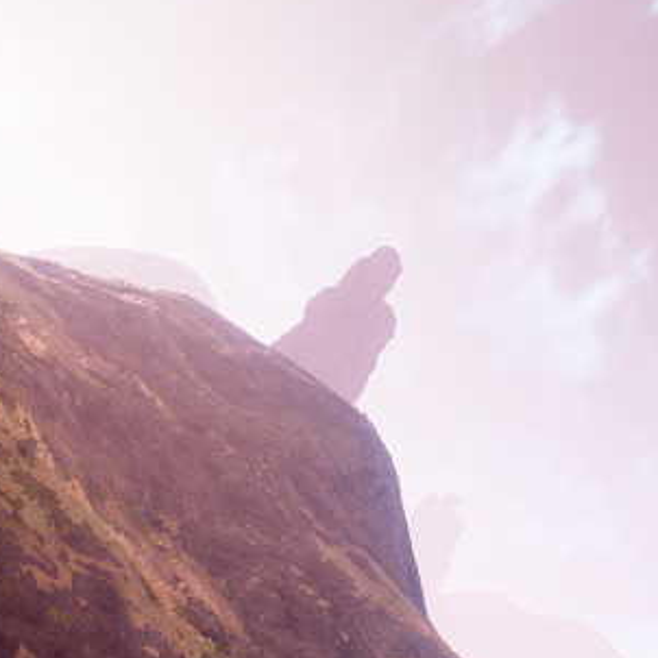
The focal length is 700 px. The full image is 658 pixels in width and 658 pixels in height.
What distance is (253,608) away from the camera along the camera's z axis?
26219 mm

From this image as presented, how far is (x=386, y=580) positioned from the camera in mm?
39357

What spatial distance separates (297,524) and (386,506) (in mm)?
14837

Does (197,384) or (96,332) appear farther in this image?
(197,384)

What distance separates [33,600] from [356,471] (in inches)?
1304

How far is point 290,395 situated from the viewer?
5132cm

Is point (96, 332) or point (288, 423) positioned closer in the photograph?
point (96, 332)

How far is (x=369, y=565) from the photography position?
3953 centimetres

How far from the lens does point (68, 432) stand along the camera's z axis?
26.0 m

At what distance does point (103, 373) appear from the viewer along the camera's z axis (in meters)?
33.0

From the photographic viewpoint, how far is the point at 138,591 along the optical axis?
18.8m

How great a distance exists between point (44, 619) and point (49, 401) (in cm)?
1257

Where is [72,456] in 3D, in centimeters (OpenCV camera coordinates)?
(-955, 485, 2494)

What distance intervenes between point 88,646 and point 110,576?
2.77 m

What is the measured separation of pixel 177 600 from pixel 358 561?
18.8 meters

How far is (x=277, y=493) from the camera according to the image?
36583 mm

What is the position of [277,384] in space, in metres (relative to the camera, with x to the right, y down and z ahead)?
(-3.84, 4.40, 50.93)

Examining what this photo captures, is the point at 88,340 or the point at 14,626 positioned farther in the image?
the point at 88,340

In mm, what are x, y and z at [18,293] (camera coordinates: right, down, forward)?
(-15073, -1550, 33322)

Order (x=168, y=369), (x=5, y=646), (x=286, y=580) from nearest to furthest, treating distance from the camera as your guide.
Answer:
(x=5, y=646) → (x=286, y=580) → (x=168, y=369)

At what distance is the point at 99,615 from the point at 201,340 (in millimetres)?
32956

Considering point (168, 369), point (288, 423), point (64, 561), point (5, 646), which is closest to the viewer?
point (5, 646)

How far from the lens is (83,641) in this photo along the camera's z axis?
1514 cm
